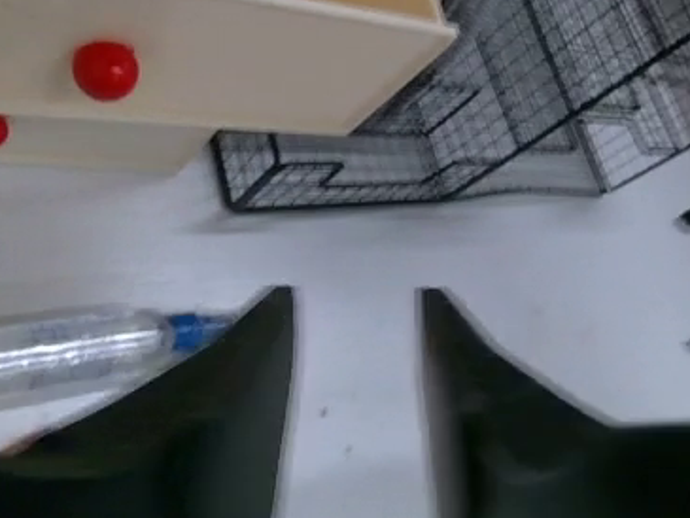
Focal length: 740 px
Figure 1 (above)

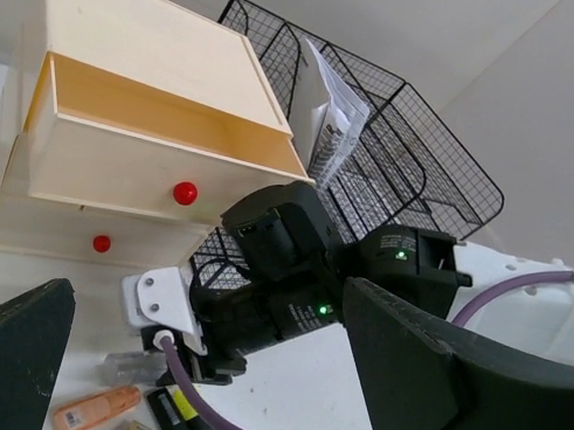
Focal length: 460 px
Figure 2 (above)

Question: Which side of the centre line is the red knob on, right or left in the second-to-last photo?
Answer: left

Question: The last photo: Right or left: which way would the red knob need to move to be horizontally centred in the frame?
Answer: right

